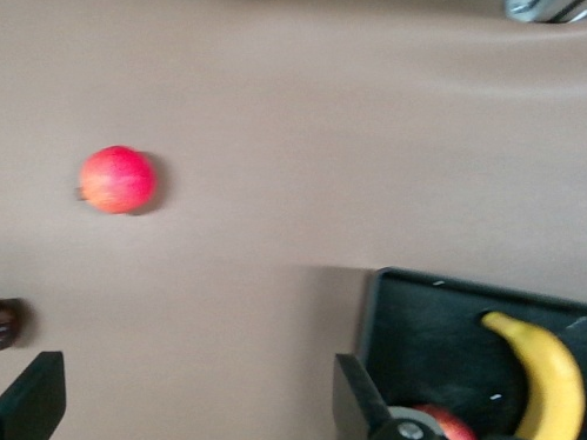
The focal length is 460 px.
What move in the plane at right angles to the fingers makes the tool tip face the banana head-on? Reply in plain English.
Pointing the fingers straight at the banana calls for a shift of 320 millimeters to the right and 159 millimeters down.
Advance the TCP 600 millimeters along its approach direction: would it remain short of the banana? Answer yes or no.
No
